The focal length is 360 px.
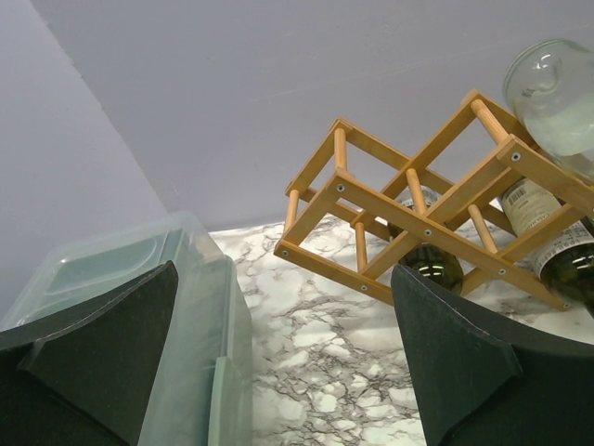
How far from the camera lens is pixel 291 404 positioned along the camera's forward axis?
0.431 metres

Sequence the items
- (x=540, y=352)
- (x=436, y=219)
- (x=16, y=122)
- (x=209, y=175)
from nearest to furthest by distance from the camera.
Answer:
(x=540, y=352), (x=436, y=219), (x=16, y=122), (x=209, y=175)

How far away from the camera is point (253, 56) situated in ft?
1.746

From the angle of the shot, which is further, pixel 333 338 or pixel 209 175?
pixel 209 175

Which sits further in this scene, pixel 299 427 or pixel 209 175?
pixel 209 175

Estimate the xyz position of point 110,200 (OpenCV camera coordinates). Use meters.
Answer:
(-0.311, -0.045, 0.595)

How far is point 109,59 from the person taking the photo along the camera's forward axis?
0.552 m

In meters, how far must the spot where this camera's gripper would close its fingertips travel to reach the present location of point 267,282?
0.457

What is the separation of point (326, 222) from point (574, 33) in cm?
44.3

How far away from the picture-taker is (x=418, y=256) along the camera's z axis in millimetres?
406

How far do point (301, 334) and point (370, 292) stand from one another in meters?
0.131

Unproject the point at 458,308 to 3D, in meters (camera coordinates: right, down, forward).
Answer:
(0.043, 0.022, 0.097)

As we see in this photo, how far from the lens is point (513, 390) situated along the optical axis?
6.7cm

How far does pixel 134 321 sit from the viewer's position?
0.362ft

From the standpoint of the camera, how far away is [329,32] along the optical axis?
0.502m

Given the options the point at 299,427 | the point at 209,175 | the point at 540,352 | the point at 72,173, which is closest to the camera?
the point at 540,352

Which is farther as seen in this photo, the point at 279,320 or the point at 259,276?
the point at 259,276

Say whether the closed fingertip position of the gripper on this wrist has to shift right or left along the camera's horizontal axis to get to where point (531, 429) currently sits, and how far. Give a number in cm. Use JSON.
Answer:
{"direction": "right", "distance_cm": 4.9}

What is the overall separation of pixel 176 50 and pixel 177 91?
63 millimetres

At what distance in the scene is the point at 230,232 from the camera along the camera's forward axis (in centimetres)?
73.4

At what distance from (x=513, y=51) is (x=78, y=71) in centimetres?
64.5

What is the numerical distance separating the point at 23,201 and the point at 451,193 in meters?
0.501

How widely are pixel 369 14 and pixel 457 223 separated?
0.303 metres

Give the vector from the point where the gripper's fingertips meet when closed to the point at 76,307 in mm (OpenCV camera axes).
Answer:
(-54, 3, -51)

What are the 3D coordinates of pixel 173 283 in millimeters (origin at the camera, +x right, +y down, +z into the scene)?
(-51, 23, 146)

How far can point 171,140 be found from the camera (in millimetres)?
637

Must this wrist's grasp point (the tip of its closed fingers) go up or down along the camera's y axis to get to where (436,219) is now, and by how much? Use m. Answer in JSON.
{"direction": "up", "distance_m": 0.027}
